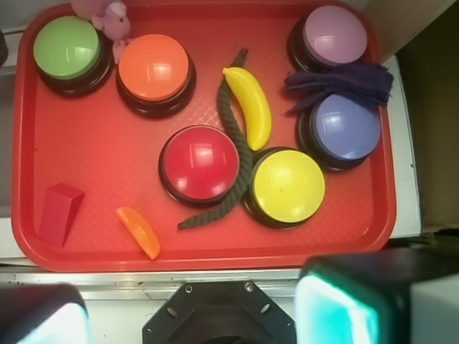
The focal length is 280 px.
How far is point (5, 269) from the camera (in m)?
0.301
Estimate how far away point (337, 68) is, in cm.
28.1
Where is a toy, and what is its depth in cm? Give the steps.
Pixel: (248, 106)
Endpoints: (238, 68), (266, 144)
Size in the image = sqrt((266 - 238)^2 + (144 - 68)^2) = 81 px
Real size: about 8.4 cm
Distance from the camera = focal length * real size / size in the image = 280 * 8.4 / 81 = 29.0 cm
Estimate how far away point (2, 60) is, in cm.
31.3
